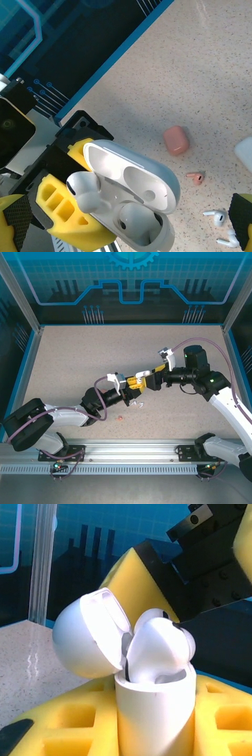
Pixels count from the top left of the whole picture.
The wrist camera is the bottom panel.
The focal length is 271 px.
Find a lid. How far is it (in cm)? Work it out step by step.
Position in the image: (87, 634)
Endpoints: (74, 601), (111, 674)
Size in pixels = √((111 - 74)² + (674 - 601)²) = 82 px
Physical size ≈ 2.2 cm
Depth = focal length × physical size / size in pixels = 271 × 2.2 / 82 = 7.3 cm
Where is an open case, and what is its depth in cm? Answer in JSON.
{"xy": [156, 704], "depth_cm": 6.2}
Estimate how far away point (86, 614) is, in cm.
7.1
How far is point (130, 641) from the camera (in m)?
0.075
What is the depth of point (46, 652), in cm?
63.0
